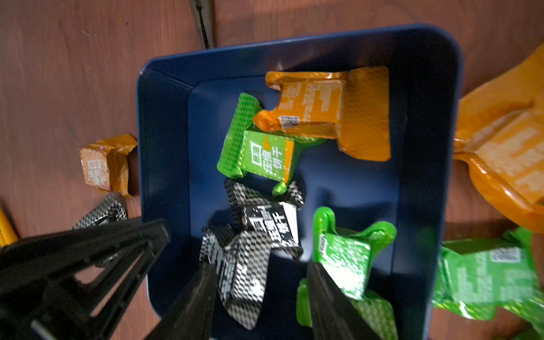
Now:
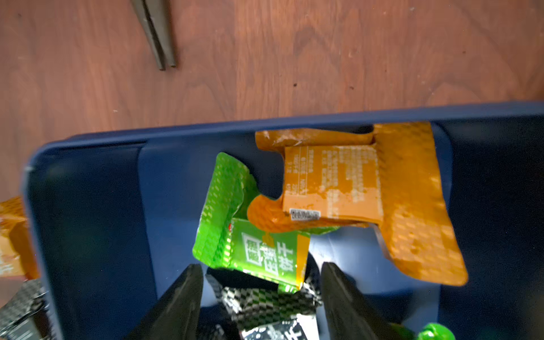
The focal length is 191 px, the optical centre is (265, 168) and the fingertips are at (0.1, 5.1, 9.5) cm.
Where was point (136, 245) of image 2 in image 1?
[182, 163]
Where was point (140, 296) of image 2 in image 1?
[180, 199]
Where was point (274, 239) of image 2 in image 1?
[270, 144]
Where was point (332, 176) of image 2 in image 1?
[310, 98]
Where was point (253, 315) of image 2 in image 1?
[252, 203]
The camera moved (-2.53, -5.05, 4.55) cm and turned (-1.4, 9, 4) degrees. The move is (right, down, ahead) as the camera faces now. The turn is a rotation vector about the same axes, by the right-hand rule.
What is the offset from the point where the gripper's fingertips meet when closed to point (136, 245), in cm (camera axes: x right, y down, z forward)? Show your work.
Same point in image 1: (182, 163)
Lens distortion: small
Corrected for the turn = (182, 163) rotated by (1.4, -9, -4) degrees = (143, 165)
Disparity in y = 165 - 245 = -80 px
Pixels from centre = 165 - 168 = -3 px
Depth = (focal length × move down - pixels from centre × move ahead) / disparity = (191 × (-5.05) - (-3) × 4.55) / (-80) = (-964.55 - (-13.65)) / (-80) = -950.9 / (-80) = 11.9 cm
Right of the camera ≈ -8.0 cm
Down from the camera ≈ 4.5 cm
Offset = (right, down, depth) - fingertips = (-8.0, 4.5, 11.9) - (0.1, 5.1, 9.5) = (-8.1, -0.6, 2.4) cm
Is that point where the fingertips would close? no
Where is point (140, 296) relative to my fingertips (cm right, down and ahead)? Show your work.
Same point in image 1: (180, 199)
Lens distortion: small
Corrected for the turn = (180, 199) rotated by (1.4, -9, -4) degrees = (144, 204)
Disparity in y = 204 - 296 = -92 px
Pixels from centre = 204 - 168 = 36 px
Depth = (focal length × move down - pixels from centre × move ahead) / disparity = (191 × (-5.05) - 36 × 4.55) / (-92) = (-964.55 - 163.8) / (-92) = -1128.35 / (-92) = 12.3 cm
Right of the camera ≈ -8.0 cm
Down from the camera ≈ 7.7 cm
Offset = (right, down, depth) - fingertips = (-8.0, 7.7, 12.3) - (0.1, 5.1, 9.5) = (-8.1, 2.6, 2.8) cm
Is that point where the fingertips would close? no
